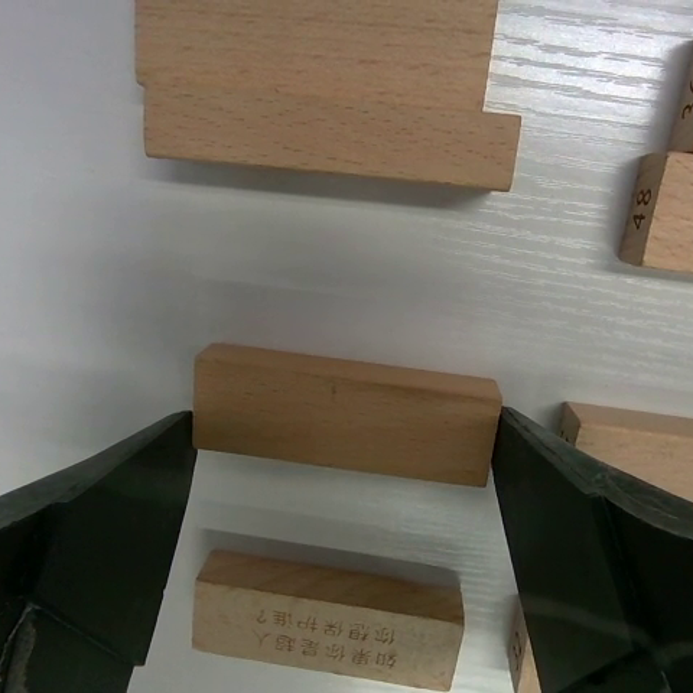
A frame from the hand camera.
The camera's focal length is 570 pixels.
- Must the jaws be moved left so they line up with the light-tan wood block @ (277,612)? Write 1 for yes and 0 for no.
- 1
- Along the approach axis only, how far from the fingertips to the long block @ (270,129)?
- Still 2.6 cm.
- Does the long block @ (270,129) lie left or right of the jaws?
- From what I can see, left.
